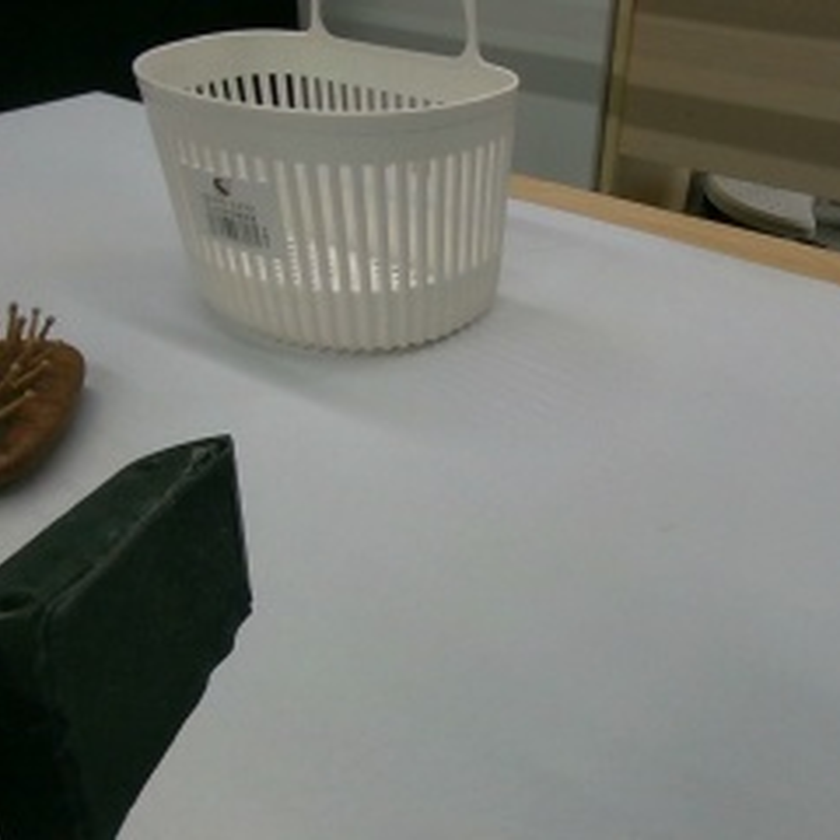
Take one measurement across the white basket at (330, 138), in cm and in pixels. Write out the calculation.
True span ~ 14.3 cm
Edge pixels: (179, 226), (512, 131)
Span in pixels = sqrt((512 - 179)**2 + (226 - 131)**2) = 346 px
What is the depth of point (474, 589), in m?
0.223
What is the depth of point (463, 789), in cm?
17.5
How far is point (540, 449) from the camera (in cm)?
27.7
